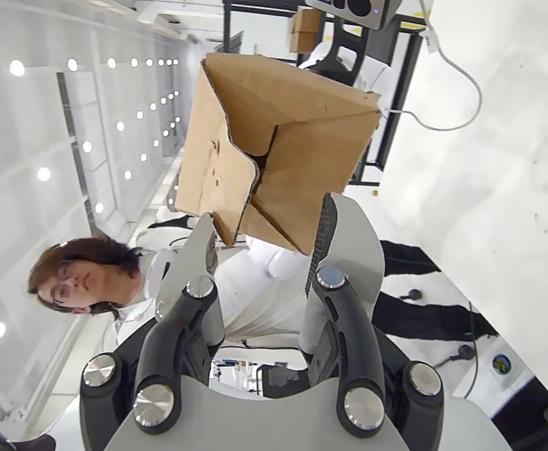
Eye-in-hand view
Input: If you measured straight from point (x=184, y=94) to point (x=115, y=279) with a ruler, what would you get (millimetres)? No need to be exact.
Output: 6521mm.
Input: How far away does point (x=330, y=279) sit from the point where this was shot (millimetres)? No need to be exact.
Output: 89mm.
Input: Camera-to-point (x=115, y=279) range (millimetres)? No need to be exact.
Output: 822mm.
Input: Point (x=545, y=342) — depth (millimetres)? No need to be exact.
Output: 324mm.
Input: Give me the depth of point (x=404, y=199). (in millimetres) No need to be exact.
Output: 621mm.
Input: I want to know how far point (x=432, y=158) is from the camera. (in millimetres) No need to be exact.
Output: 529mm.
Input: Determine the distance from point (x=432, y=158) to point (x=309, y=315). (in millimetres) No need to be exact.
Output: 539mm.
